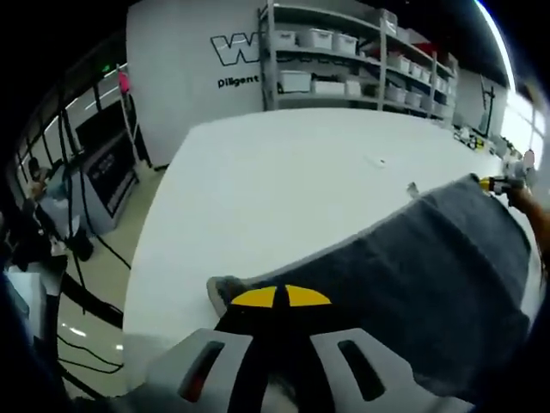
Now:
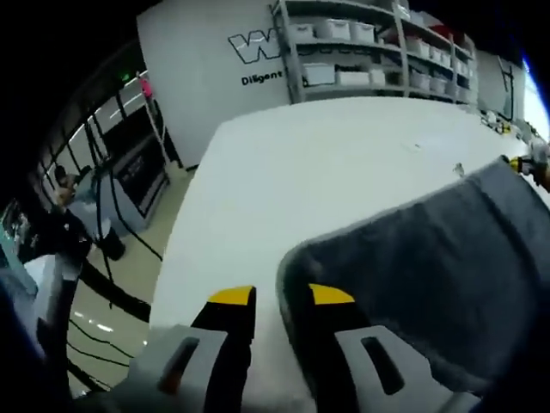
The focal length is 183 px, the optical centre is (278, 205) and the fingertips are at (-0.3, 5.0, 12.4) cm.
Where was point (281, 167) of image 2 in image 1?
[242, 176]
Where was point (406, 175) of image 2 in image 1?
[365, 190]
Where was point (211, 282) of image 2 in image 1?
[174, 290]
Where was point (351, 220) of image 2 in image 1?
[308, 243]
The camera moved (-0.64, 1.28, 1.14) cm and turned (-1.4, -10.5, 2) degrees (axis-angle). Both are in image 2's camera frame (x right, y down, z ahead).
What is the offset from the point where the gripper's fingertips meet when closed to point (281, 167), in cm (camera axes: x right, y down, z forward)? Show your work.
Match in image 1: (242, 176)
Lens distortion: small
With the camera's turn undone = (242, 176) rotated by (1.4, 10.5, -2) degrees = (275, 173)
Shift in x = 275 − 281 = -6 px, too small to triangulate
Estimated depth ≈ 31.3 cm
Right of the camera ≈ 0.5 cm
Down from the camera ≈ -6.7 cm
From the fingertips = (right, down, depth) − fingertips = (0.5, -6.7, 31.3) − (-0.3, 5.0, 12.4) = (0.8, -11.7, 18.9) cm
Between the fingers? no
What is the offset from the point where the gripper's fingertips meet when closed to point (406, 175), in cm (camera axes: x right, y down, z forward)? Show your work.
Match in image 1: (365, 190)
Lens distortion: too large to triangulate
Estimated depth ≈ 23.3 cm
Right of the camera ≈ 20.3 cm
Down from the camera ≈ -4.8 cm
From the fingertips = (right, down, depth) − fingertips = (20.3, -4.8, 23.3) − (-0.3, 5.0, 12.4) = (20.6, -9.8, 10.9) cm
Between the fingers? no
